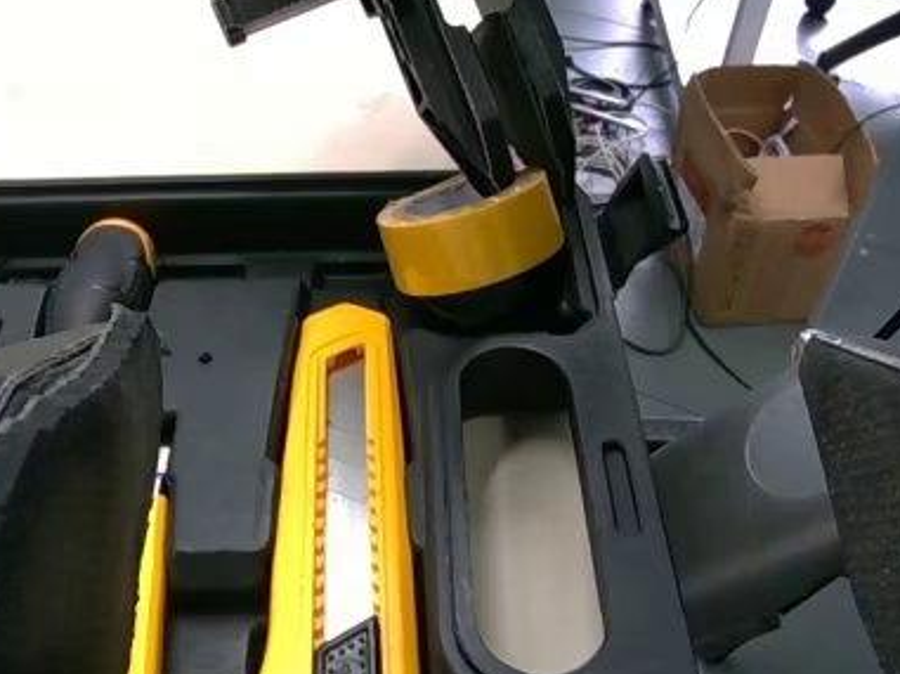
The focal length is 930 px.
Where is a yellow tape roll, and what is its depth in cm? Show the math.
Location: (452, 240)
Edges: (389, 255), (554, 208)
Size in the image = √((554 − 389)² + (255 − 208)²) = 172 px
Physical size ≈ 4.5 cm
Distance from the camera = focal length × physical size / size in the image = 930 × 4.5 / 172 = 24.3 cm
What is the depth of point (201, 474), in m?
0.217
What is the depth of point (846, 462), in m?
0.092
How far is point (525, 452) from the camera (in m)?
0.234
